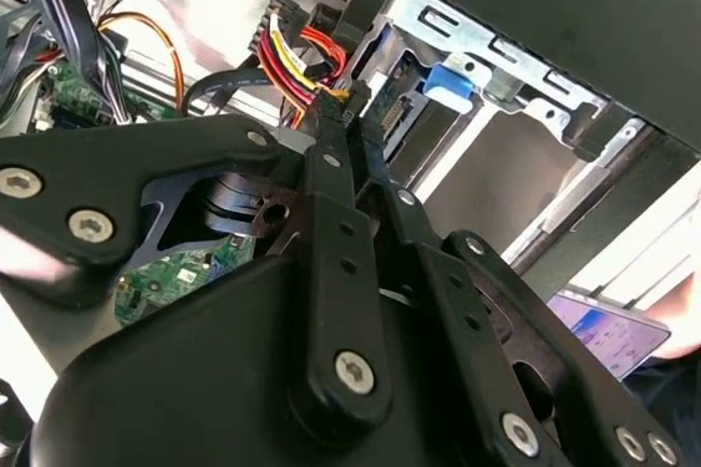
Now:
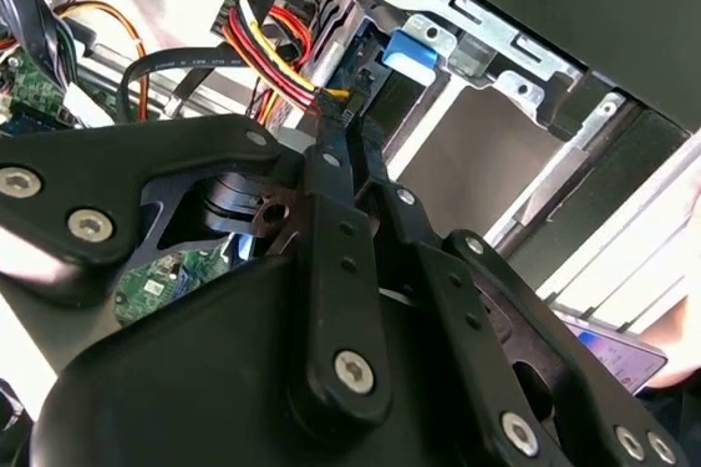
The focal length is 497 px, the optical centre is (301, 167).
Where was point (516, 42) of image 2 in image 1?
[547, 77]
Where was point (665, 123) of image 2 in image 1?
[681, 146]
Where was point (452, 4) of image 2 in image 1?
[491, 46]
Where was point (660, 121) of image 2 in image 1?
[676, 144]
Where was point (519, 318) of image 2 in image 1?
on the gripper
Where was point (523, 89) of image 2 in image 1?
[551, 113]
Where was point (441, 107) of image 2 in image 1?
[474, 129]
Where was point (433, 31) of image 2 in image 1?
[471, 66]
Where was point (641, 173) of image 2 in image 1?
[657, 189]
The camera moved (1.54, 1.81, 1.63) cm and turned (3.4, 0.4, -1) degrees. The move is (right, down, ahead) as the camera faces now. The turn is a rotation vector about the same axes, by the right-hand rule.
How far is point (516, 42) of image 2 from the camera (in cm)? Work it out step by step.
In image 1: (547, 77)
Lens distortion: small
Corrected for the turn = (547, 77) rotated by (-3.4, -0.4, 1) degrees = (542, 112)
Parallax in y = 112 - 42 = 70 px
Pixels from centre = 112 - 167 = -55 px
Depth = (focal length · move down - pixels from centre · move ahead) / parallax = (497 · 1.81 - (-55) · 1.63) / 70 = (899.57 - (-89.65)) / 70 = 989.22 / 70 = 14.1 cm
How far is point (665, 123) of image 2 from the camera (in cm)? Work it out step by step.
In image 1: (681, 146)
Lens distortion: small
Corrected for the turn = (681, 146) rotated by (-3.4, -0.4, 1) degrees = (675, 182)
Parallax in y = 182 - 123 = 59 px
Pixels from centre = 182 - 167 = 15 px
Depth = (focal length · move down - pixels from centre · move ahead) / parallax = (497 · 1.81 - 15 · 1.63) / 59 = (899.57 - 24.45) / 59 = 875.12 / 59 = 14.8 cm
